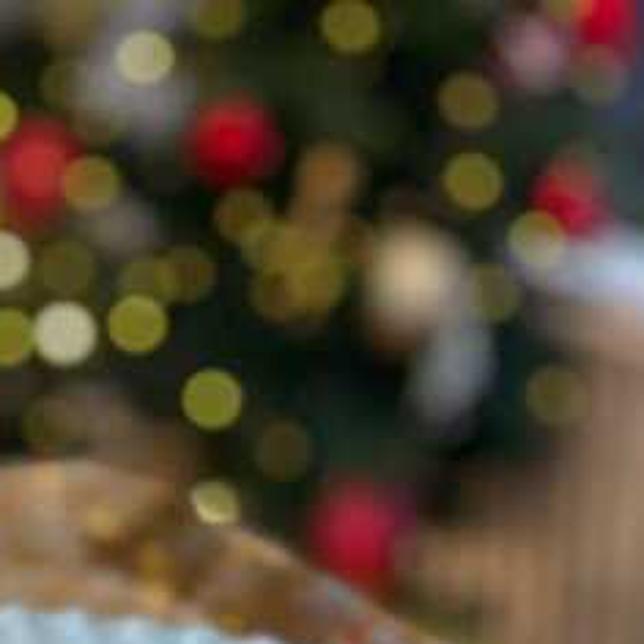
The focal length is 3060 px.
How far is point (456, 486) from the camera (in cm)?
224.7
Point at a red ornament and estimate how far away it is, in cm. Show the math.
Position in the image: (360, 533)
Opposite edges: (360, 480), (360, 587)
Apparent size = 587 − 480 = 107 px
Actual size ≈ 7.5 cm
Depth = focal length × actual size / apparent size = 3060 × 7.5 / 107 = 214.5 cm
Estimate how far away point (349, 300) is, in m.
2.160
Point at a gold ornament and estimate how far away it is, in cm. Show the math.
Position in the image: (412, 283)
Opposite edges: (390, 346), (431, 226)
Apparent size = √((431 − 390)² + (346 − 226)²) = 127 px
Actual size ≈ 9.0 cm
Depth = focal length × actual size / apparent size = 3060 × 9.0 / 127 = 216.9 cm
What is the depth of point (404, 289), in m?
2.166
